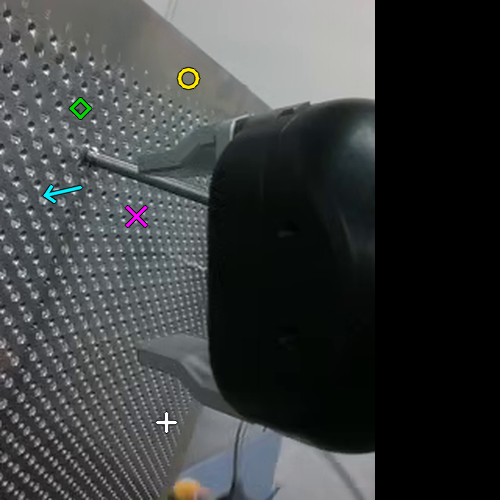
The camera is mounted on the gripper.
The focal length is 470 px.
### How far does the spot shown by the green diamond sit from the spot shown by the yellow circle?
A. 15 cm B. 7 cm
A

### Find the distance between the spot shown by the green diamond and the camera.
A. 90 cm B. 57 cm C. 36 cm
C

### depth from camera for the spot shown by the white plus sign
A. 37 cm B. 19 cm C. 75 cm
C

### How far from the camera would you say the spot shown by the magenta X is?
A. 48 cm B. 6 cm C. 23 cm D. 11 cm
A

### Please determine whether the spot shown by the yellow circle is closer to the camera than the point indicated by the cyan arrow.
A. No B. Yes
A

